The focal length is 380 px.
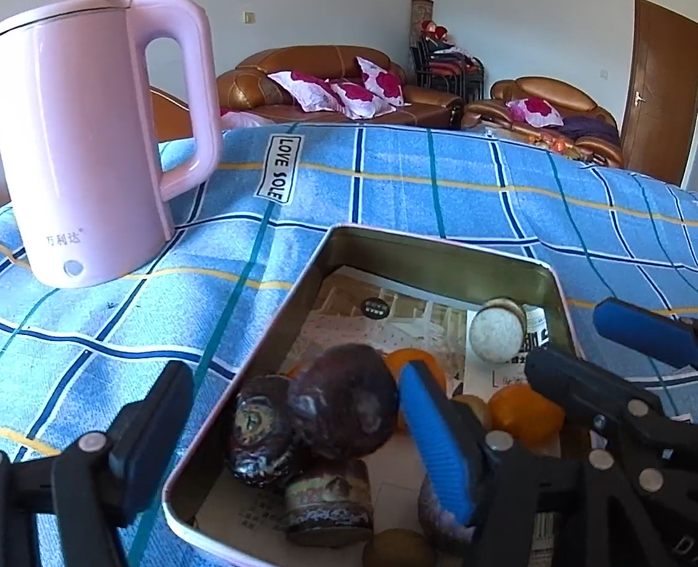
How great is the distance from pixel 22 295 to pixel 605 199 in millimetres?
594

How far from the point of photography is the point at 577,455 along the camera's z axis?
0.129 m

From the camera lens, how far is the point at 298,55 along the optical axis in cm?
234.7

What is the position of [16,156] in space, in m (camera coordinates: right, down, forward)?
(-0.231, -0.090, 0.176)

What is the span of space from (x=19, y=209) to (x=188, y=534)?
10.35 inches

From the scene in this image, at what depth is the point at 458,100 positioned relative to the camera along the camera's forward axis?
10.273 feet

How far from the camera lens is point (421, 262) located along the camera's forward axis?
0.245 metres

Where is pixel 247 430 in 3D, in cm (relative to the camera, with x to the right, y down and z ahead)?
(-3.4, 5.1, 12.0)

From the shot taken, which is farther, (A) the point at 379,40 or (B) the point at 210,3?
(A) the point at 379,40

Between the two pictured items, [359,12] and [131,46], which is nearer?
[131,46]

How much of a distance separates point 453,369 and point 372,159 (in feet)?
0.800

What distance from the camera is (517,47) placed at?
3182 millimetres

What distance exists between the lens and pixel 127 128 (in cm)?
21.9

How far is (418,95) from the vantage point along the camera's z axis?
3.075m

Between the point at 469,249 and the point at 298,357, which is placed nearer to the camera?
the point at 298,357

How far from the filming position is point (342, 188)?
13.65 inches

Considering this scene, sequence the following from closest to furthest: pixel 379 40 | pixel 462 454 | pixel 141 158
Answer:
pixel 462 454
pixel 141 158
pixel 379 40

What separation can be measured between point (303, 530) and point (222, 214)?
0.902 feet

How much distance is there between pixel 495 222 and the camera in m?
0.337

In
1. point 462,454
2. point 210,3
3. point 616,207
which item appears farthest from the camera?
point 210,3

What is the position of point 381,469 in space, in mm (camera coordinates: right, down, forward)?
(17, 83, 154)

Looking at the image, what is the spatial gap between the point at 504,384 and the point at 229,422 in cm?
15.0

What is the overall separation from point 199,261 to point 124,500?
8.82 inches
